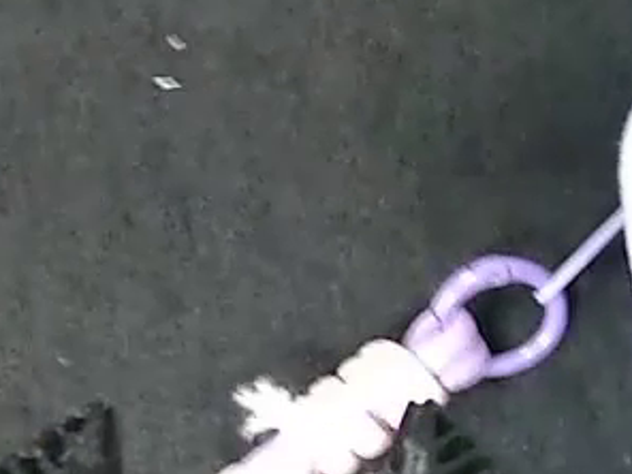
(1) Check whether the distance from the camera to the spot at (455, 244) is below 40 cm. Return a boolean.
Solution: True
(2) Estimate the distance that separates the spot at (188, 400) and the spot at (592, 291).
Solution: 7.7 cm
(3) What's the distance from my viewpoint to the spot at (150, 272)?
Solution: 18.6 cm
